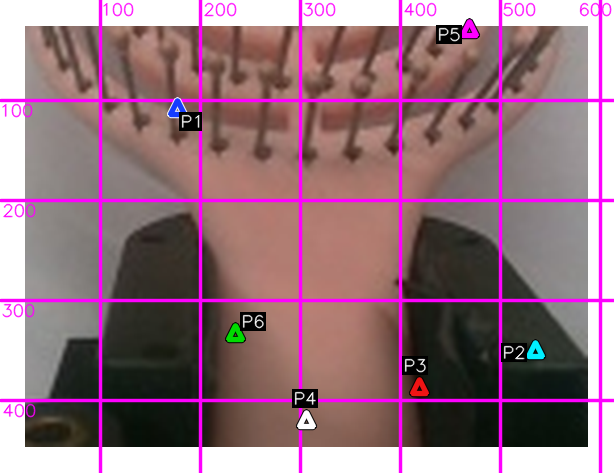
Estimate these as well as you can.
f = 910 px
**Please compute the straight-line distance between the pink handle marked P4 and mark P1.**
1.3 inches

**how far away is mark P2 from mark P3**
0.6 inches

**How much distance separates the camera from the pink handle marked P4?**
3.3 inches

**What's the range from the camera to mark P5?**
3.8 inches

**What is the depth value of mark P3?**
3.5 inches

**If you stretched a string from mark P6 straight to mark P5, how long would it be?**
1.6 inches

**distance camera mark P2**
3.0 inches

